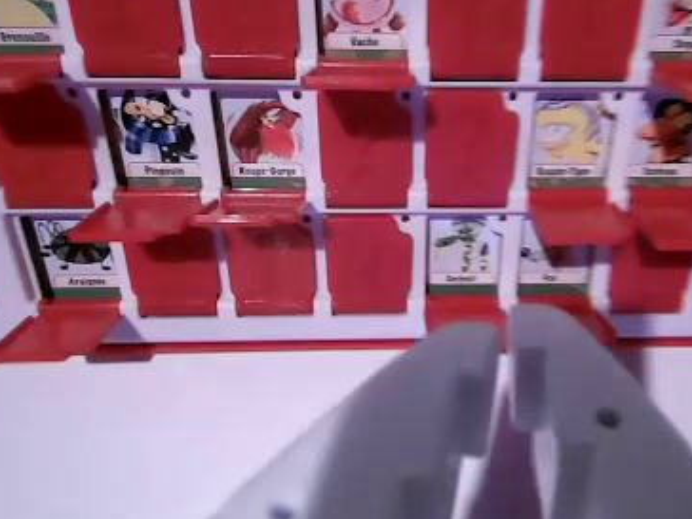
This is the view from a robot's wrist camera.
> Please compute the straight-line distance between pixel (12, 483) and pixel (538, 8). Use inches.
~8.9 inches
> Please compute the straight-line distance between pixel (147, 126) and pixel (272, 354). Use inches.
~3.5 inches
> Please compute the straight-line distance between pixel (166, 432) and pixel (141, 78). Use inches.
~4.7 inches
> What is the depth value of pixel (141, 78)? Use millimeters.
I'd say 196 millimeters.
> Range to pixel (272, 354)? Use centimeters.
Maybe 24.5 centimeters.
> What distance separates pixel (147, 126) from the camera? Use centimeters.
21.2 centimeters from the camera.
